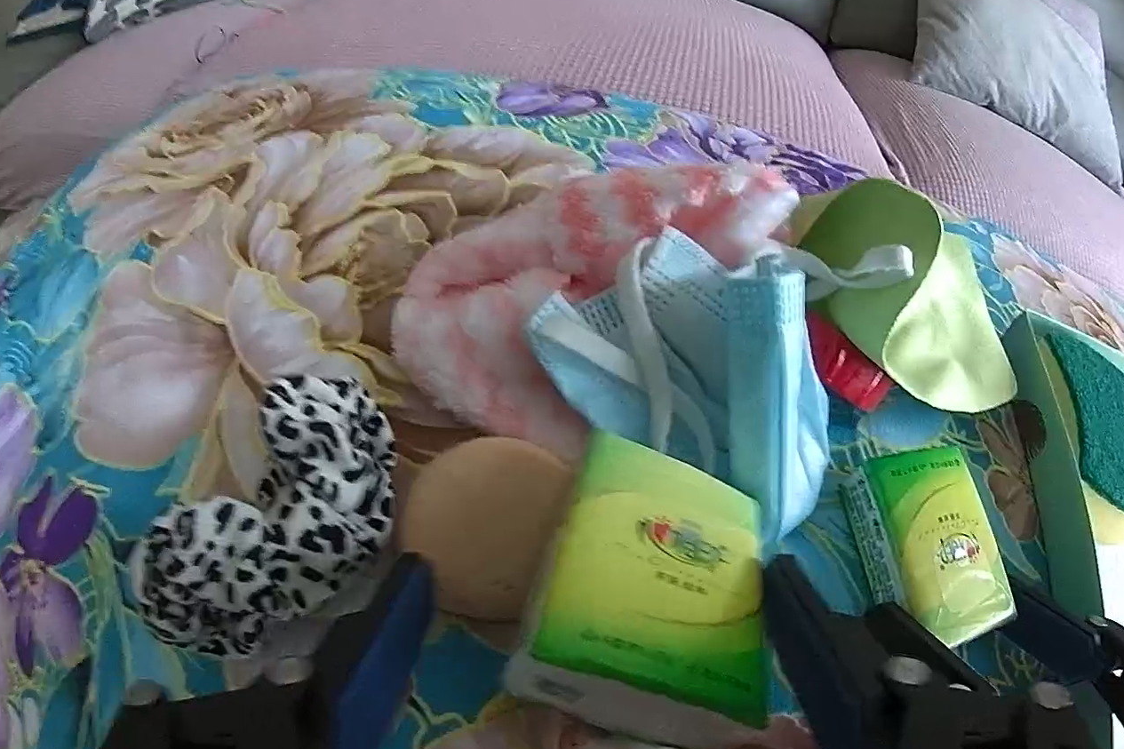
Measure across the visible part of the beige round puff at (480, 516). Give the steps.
Real size ≈ 5.0 cm
Opposite edges: (440, 610), (514, 439)
Size in pixels = √((514 - 440)² + (610 - 439)²) = 186 px
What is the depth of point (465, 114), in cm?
27.6
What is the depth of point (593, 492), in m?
0.11
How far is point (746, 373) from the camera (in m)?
0.12
